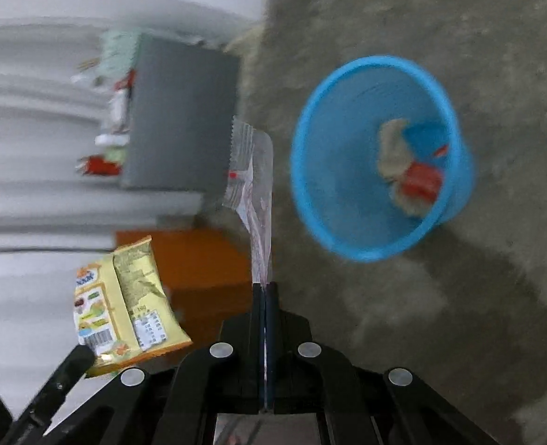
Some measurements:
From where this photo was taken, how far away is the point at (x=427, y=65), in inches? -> Maybe 17.4 inches.
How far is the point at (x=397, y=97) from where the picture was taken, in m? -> The camera is 0.395 meters from the point at (x=397, y=97).
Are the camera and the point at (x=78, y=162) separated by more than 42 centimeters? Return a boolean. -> true
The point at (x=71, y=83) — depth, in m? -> Looks like 0.913 meters.
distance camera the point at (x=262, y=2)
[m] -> Maybe 0.898 meters.
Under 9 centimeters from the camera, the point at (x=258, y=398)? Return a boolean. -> true
